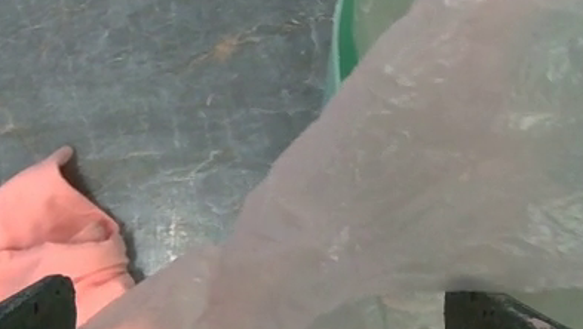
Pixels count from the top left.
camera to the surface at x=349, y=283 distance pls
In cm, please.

14.2

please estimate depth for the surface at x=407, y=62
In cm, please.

14.1

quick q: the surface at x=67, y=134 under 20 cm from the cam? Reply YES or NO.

NO.

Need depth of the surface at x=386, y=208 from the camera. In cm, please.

14.0

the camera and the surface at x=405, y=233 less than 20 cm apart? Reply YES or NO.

YES.

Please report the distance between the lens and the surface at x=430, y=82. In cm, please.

14.1

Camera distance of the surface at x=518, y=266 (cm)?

13.8

